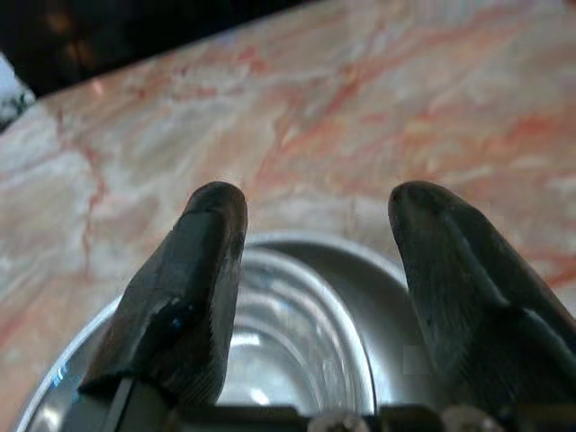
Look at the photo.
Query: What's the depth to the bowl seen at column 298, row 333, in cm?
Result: 17.4 cm.
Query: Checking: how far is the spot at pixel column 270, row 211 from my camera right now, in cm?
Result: The depth is 28.9 cm.
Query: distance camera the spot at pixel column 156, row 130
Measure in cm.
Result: About 50.3 cm.
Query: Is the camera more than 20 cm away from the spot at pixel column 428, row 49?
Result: Yes
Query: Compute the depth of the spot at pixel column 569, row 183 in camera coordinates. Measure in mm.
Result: Approximately 220 mm.
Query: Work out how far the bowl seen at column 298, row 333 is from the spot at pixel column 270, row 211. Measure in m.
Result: My estimate is 0.131 m.
